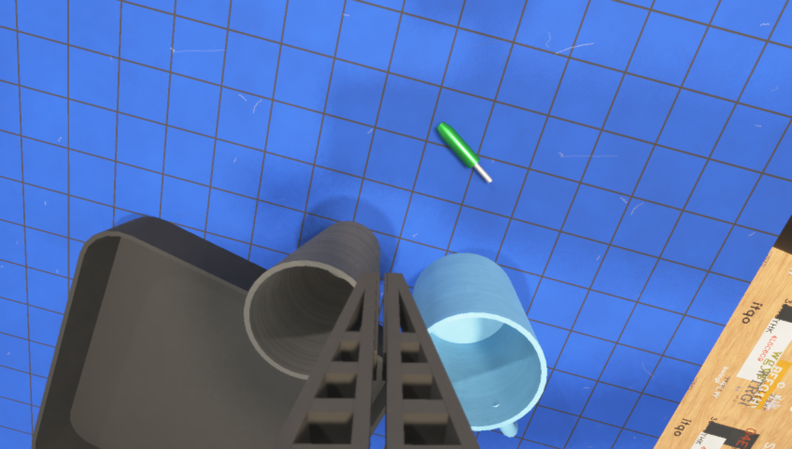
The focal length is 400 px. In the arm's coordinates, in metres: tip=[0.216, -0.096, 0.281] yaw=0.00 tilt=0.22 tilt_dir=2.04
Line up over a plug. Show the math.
Plug: pixel (461, 149)
Going straight down, the gripper lands at: (414, 161)
Gap right in the image ≈ 0.033 m
Gap up in the image ≈ 0.012 m
Image right, in the arm's axes = (cos(yaw), sin(yaw)) = (cos(0.00), sin(0.00)) = (1.000, 0.000)
Image up, in the arm's axes = (-sin(yaw), cos(yaw)) = (0.000, 1.000)
Move = gap right × image right + gap up × image up = 0.033 × (1.000, 0.000) + 0.012 × (0.000, 1.000) = (0.033, 0.012) m
Goal = tip + move = (0.216, -0.096) + (0.033, 0.012) = (0.249, -0.084) m
Distance to move = √(0.033² + 0.012²) = 0.035 m
Lined up already (within 0.02 m)? 0.035 ≥ 0.02, so no
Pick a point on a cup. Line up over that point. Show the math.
Cup: pixel (308, 296)
Going straight down, the gripper lands at: (414, 161)
Gap right in the image ≈ -0.070 m
Gap up in the image ≈ -0.092 m
Image right, in the arm's axes = (cos(yaw), sin(yaw)) = (cos(0.00), sin(0.00)) = (1.000, 0.000)
Image up, in the arm's axes = (-sin(yaw), cos(yaw)) = (0.000, 1.000)
Move = gap right × image right + gap up × image up = -0.070 × (1.000, 0.000) + (-0.092) × (0.000, 1.000) = (-0.070, -0.092) m
Goal = tip + move = (0.216, -0.096) + (-0.070, -0.092) = (0.146, -0.188) m
Distance to move = √((-0.070)² + (-0.092)²) = 0.116 m
Lined up already (within 0.02 m)? 0.116 ≥ 0.02, so no
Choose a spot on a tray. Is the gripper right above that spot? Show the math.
Tray: pixel (164, 350)
Going straight down, the gripper lands at: (414, 161)
Gap right in the image ≈ -0.218 m
Gap up in the image ≈ -0.179 m
Image right, in the arm's axes = (cos(yaw), sin(yaw)) = (cos(0.00), sin(0.00)) = (1.000, 0.000)
Image up, in the arm's axes = (-sin(yaw), cos(yaw)) = (0.000, 1.000)
Move = gap right × image right + gap up × image up = -0.218 × (1.000, 0.000) + (-0.179) × (0.000, 1.000) = (-0.218, -0.179) m
Goal = tip + move = (0.216, -0.096) + (-0.218, -0.179) = (-0.002, -0.275) m
Distance to move = √((-0.218)² + (-0.179)²) = 0.282 m
Lined up (within 0.02 m)? 0.282 ≥ 0.02, so no
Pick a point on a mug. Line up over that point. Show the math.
Mug: pixel (480, 346)
Going straight down, the gripper lands at: (414, 161)
Gap right in the image ≈ 0.061 m
Gap up in the image ≈ -0.145 m
Image right, in the arm's axes = (cos(yaw), sin(yaw)) = (cos(0.00), sin(0.00)) = (1.000, 0.000)
Image up, in the arm's axes = (-sin(yaw), cos(yaw)) = (0.000, 1.000)
Move = gap right × image right + gap up × image up = 0.061 × (1.000, 0.000) + (-0.145) × (0.000, 1.000) = (0.061, -0.145) m
Goal = tip + move = (0.216, -0.096) + (0.061, -0.145) = (0.277, -0.241) m
Distance to move = √(0.061² + (-0.145)²) = 0.157 m
Lined up already (within 0.02 m)? 0.157 ≥ 0.02, so no
